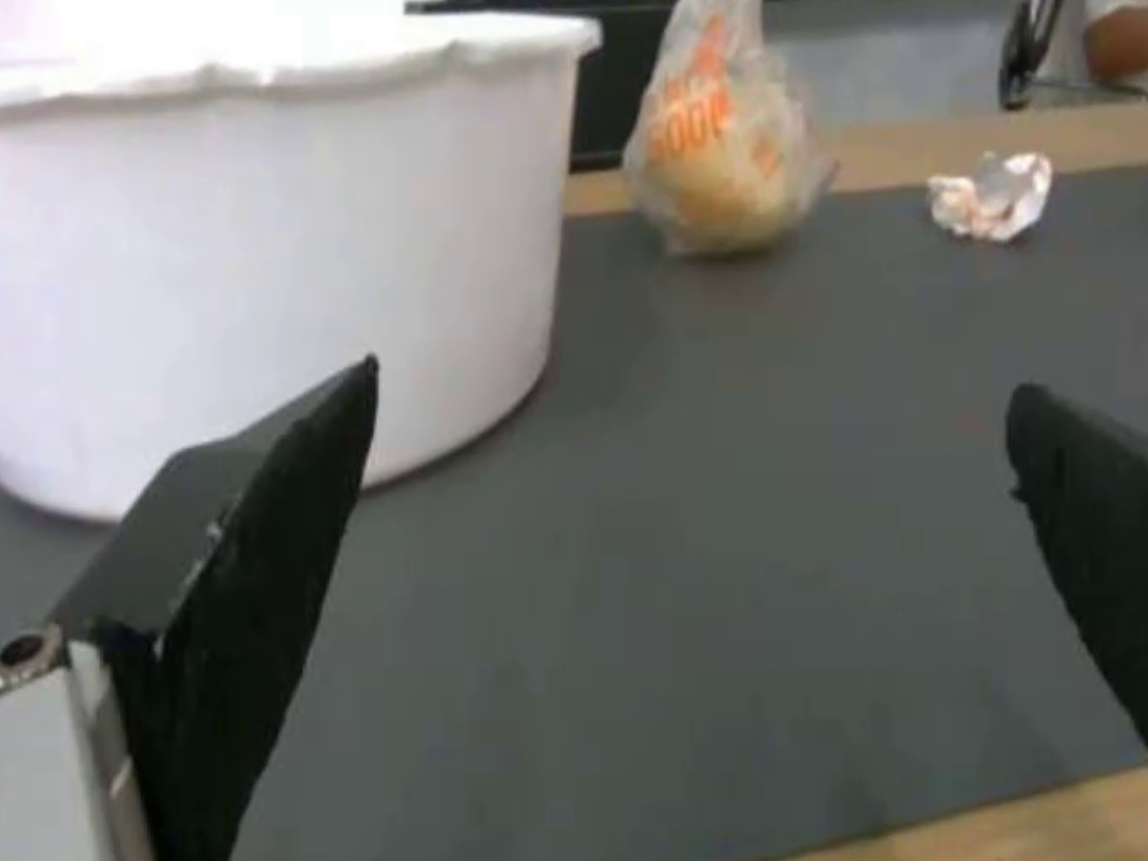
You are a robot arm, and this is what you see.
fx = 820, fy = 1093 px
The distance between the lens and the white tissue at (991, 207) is 41.4 centimetres.
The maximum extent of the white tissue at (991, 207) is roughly 5.8 centimetres.
